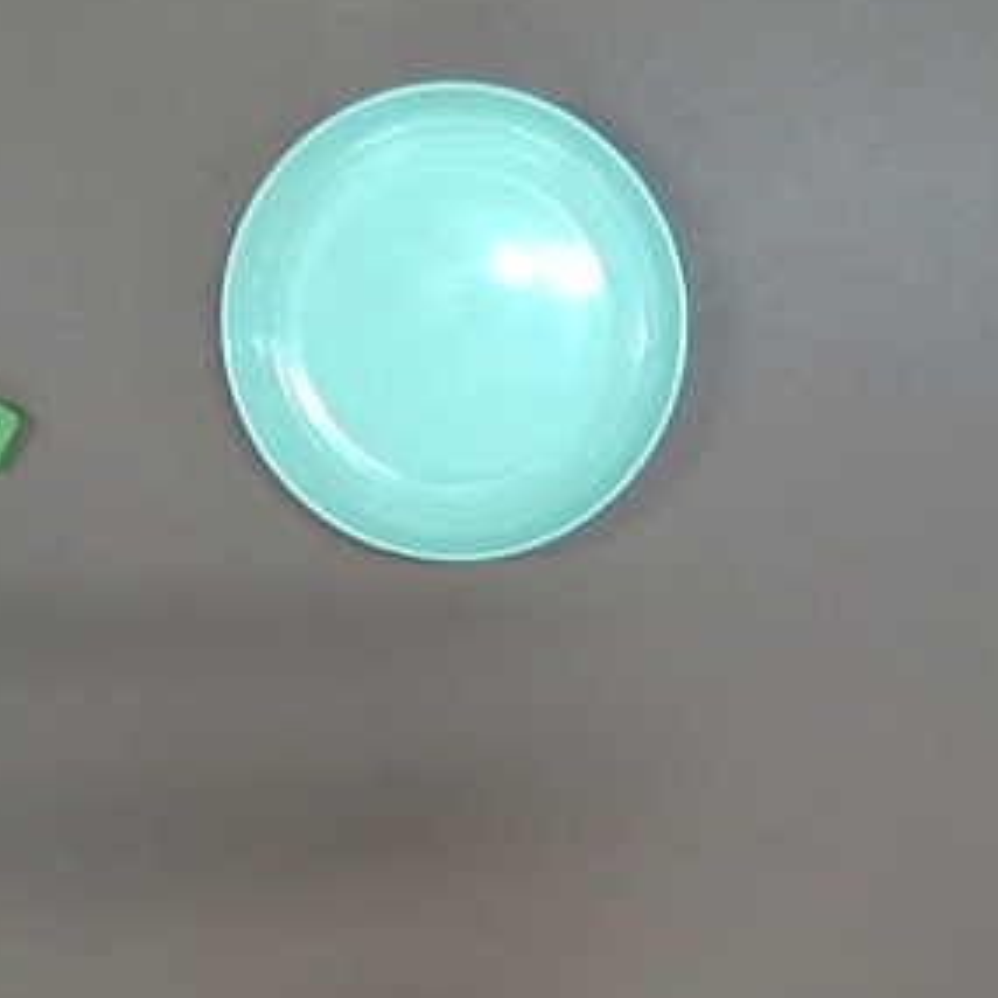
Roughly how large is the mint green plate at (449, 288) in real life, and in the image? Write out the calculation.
Physical size ~ 19.7 cm
Edges: (453, 85), (453, 558)
Size in pixels = 558 - 85 = 473 px
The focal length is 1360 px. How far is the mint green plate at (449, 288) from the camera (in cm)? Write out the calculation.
Depth = focal length * physical size / size in pixels = 1360 * 19.7 / 473 = 56.6 cm
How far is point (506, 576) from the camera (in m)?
0.62
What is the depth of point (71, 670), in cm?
63.5
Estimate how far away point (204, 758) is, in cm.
64.1
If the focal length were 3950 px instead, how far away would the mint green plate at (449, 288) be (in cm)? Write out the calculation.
Depth = focal length * physical size / size in pixels = 3950 * 19.7 / 473 = 164.5 cm
